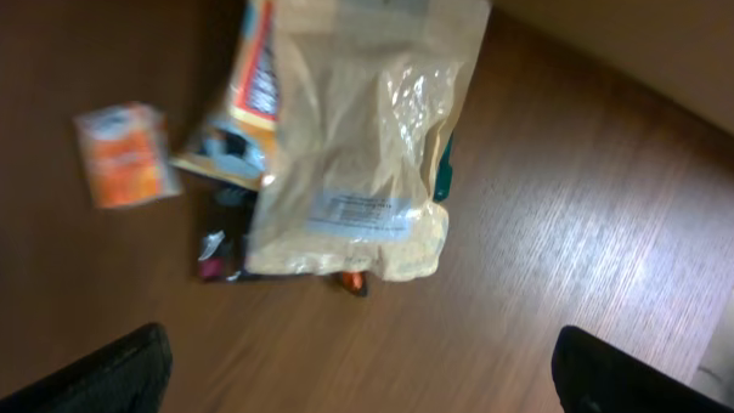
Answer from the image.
the depth at the spot at 503,191 (meters)?
0.370
Estimate, in the real 3D scene, the distance from the spot at 220,9 to the spot at 503,191. I need it in meters.
0.316
Taking the spot at 423,221 as the closer one, how much farther is the spot at 552,176 (meters)?
0.066
how far away is the spot at 483,243 from the camera in this shot
I need it in meters.
0.367
Estimate the distance from the camera to the spot at 220,9. I need it in meters.
0.364
